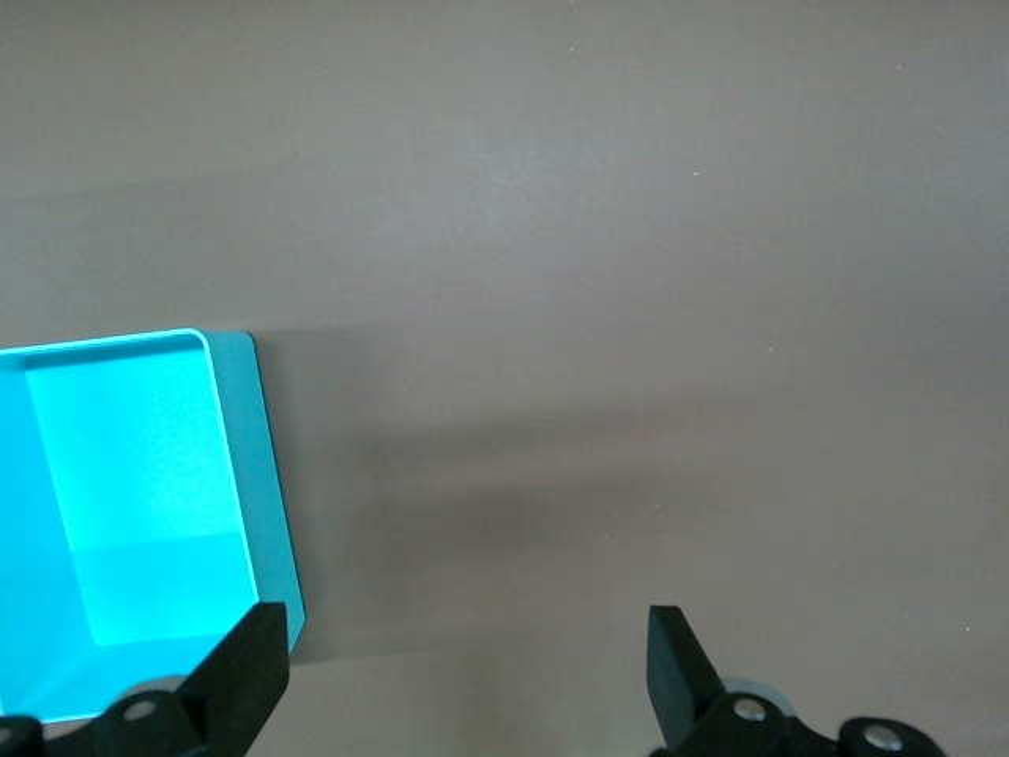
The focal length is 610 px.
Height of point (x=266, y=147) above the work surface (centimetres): 0
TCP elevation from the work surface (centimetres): 42
